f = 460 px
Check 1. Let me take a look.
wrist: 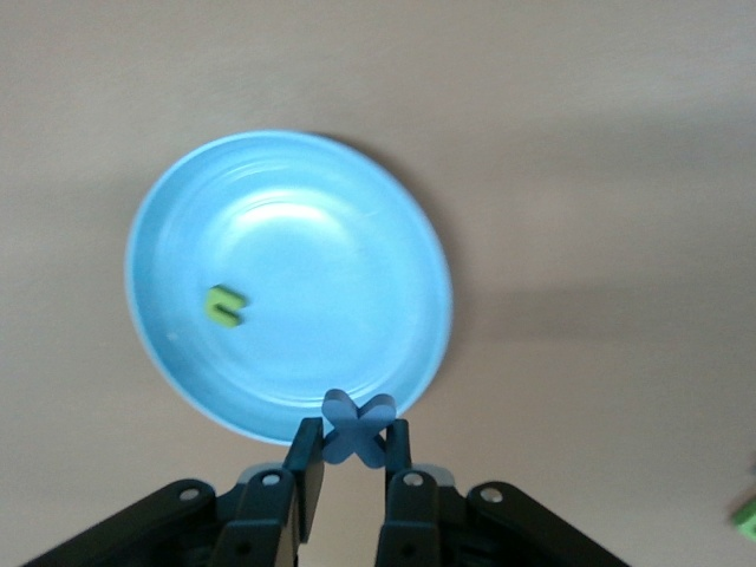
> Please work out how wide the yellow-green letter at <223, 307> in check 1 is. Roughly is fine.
1 inch, roughly.
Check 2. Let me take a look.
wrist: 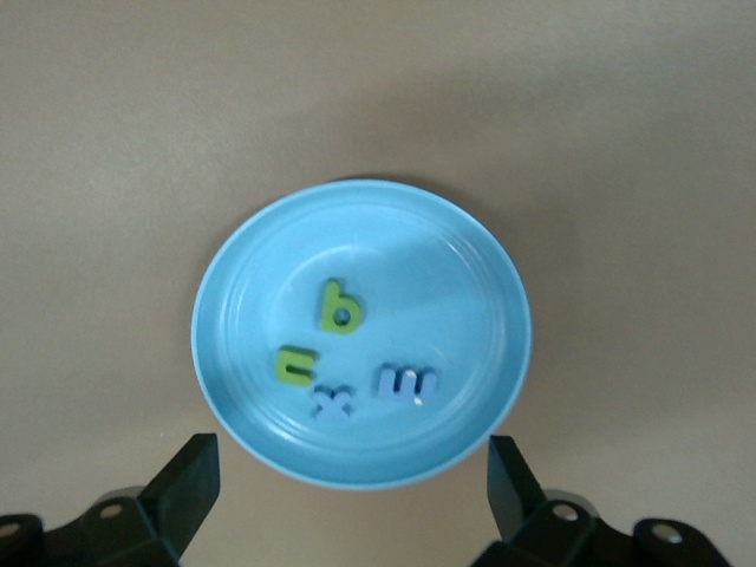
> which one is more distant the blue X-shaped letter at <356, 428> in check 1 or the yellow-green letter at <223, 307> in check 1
The yellow-green letter is further.
